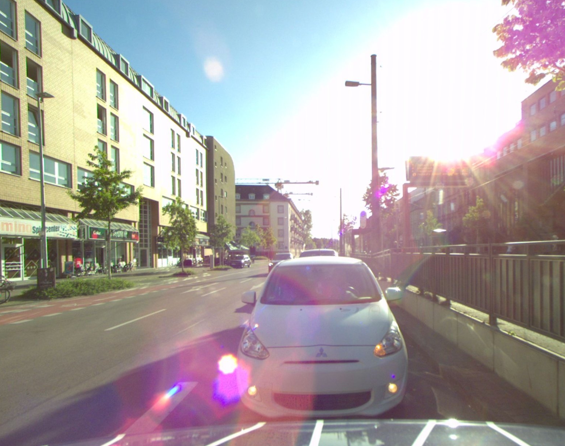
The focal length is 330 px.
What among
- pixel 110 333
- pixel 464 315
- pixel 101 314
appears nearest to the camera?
pixel 464 315

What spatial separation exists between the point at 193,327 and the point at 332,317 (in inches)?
216

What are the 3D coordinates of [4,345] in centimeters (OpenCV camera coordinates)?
(-560, 254, 732)

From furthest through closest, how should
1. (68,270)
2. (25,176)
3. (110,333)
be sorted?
(68,270) > (25,176) > (110,333)

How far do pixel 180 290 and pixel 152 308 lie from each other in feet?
19.3

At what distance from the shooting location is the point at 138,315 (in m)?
10.0

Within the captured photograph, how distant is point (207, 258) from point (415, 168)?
38.6 metres

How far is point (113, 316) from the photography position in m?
10.1

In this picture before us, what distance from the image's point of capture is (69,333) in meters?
8.04

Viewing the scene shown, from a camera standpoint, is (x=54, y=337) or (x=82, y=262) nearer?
(x=54, y=337)

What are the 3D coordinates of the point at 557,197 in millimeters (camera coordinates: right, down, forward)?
(34179, -3224, 37594)

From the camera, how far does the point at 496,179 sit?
4873 cm

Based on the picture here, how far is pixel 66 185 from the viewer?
25442 millimetres

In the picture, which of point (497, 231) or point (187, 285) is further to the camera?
point (497, 231)

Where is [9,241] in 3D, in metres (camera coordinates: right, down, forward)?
(-15.78, 1.20, 21.57)

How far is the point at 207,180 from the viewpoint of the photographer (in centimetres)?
5308

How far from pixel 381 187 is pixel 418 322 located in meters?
11.9

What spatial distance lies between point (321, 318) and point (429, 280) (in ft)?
11.3

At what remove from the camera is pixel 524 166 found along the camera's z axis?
42.9 meters

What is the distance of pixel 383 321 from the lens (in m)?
3.30

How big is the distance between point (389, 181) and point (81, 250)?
76.6 feet

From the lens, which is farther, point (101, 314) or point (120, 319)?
point (101, 314)

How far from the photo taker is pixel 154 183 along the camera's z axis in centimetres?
3700
